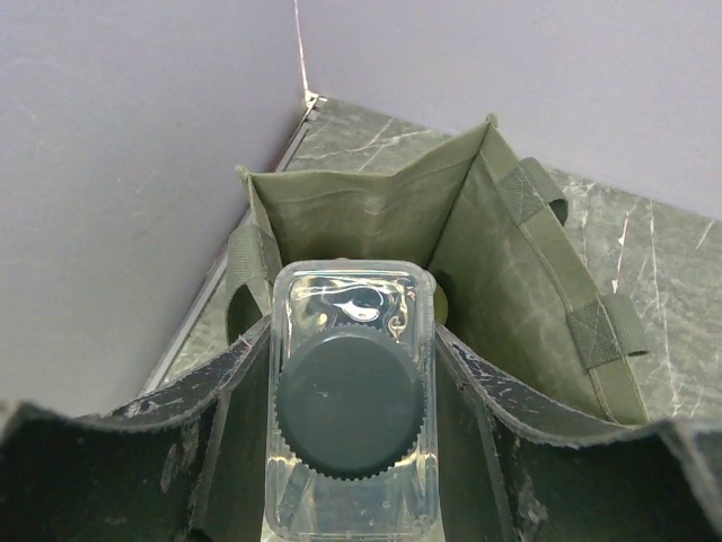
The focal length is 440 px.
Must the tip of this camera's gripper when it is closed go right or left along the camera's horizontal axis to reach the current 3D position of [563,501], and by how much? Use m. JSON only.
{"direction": "right", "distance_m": 0.025}

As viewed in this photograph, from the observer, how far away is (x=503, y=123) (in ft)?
2.14

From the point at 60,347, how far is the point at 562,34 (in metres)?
0.62

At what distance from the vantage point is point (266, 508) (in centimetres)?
12.7

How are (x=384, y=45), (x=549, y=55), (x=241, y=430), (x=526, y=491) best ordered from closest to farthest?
(x=526, y=491), (x=241, y=430), (x=549, y=55), (x=384, y=45)

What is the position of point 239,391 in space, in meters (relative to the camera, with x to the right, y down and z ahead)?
(-0.026, 0.025, 0.095)

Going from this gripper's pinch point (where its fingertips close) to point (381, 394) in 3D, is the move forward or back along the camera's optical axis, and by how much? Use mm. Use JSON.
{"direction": "back", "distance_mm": 38}

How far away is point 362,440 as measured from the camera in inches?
4.28

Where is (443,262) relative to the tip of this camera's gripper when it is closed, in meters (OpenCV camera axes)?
(0.091, -0.031, 0.335)

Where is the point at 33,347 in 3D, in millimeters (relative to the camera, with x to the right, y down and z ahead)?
(-276, 62, 369)

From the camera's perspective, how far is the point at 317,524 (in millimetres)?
127

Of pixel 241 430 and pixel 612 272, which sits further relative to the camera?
pixel 612 272

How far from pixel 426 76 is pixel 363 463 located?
2.059 ft

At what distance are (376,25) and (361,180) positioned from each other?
0.38 metres

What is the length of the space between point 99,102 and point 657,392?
67.4 centimetres

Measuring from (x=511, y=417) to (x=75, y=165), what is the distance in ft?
1.26

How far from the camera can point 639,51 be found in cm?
49.0

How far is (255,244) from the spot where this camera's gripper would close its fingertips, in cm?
14.9

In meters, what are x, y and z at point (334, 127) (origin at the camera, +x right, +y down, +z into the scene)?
(-0.041, -0.236, 0.710)

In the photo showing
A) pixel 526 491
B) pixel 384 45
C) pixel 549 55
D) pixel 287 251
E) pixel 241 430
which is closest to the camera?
pixel 526 491

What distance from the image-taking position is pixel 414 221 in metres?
0.40

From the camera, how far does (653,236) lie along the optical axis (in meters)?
0.64

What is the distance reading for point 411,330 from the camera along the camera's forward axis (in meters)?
0.14

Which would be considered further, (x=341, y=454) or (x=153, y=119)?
(x=153, y=119)

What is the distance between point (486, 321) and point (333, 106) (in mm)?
476

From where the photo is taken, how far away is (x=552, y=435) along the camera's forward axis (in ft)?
0.21

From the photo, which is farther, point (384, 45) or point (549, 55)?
point (384, 45)
